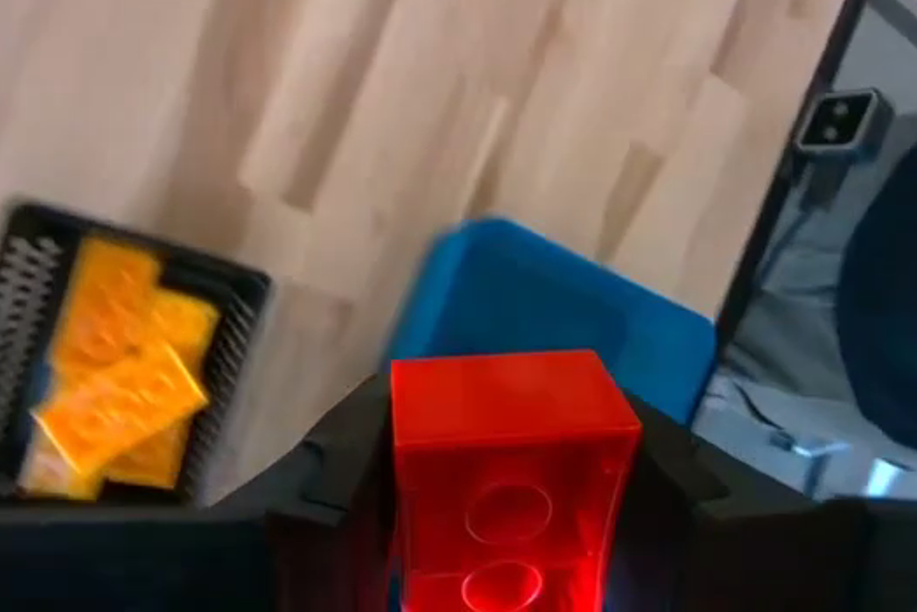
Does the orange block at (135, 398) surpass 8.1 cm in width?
No.
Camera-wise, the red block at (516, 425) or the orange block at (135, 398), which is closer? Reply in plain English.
Comparing how far the red block at (516, 425) and the orange block at (135, 398) are from the camera, the nearer is the red block.
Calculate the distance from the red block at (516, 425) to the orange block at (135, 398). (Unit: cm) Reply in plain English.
A straight line from the red block at (516, 425) to the orange block at (135, 398) would be 24.7 cm long.
